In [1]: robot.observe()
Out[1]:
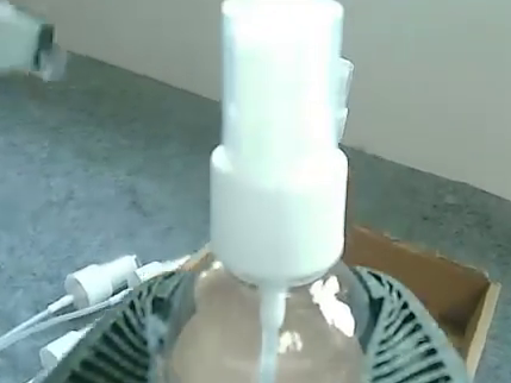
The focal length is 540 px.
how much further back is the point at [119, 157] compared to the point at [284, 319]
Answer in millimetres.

Roughly 361 millimetres

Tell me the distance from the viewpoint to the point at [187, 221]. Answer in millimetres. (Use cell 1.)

Roughly 392 millimetres

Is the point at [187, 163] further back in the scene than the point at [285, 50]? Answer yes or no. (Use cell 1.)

Yes

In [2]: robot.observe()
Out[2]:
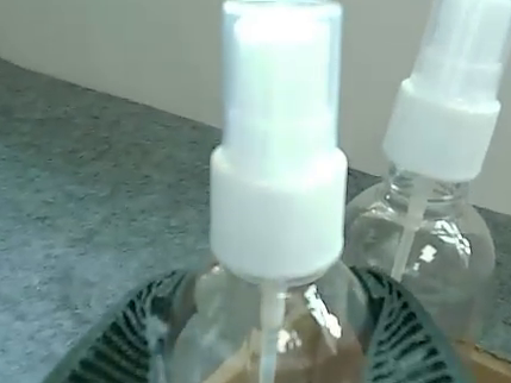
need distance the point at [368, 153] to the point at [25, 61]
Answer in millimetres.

Roughly 345 millimetres

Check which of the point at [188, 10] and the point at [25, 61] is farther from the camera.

The point at [25, 61]

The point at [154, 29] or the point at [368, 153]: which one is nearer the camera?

The point at [368, 153]

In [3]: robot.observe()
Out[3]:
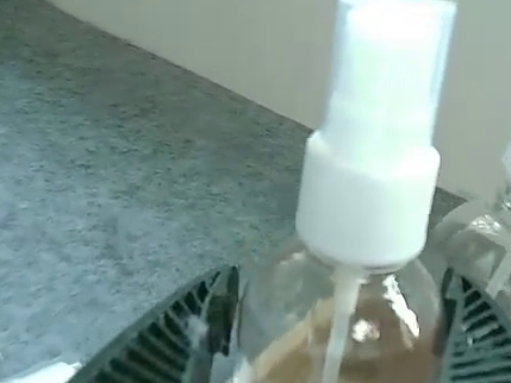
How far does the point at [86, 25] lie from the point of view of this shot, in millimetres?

Roughly 481 millimetres

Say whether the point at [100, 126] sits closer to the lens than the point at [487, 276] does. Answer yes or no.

No

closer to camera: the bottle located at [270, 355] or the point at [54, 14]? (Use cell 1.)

The bottle located at [270, 355]

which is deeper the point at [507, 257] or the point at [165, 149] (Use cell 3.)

The point at [165, 149]

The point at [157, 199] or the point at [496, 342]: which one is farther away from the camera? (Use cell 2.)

The point at [157, 199]

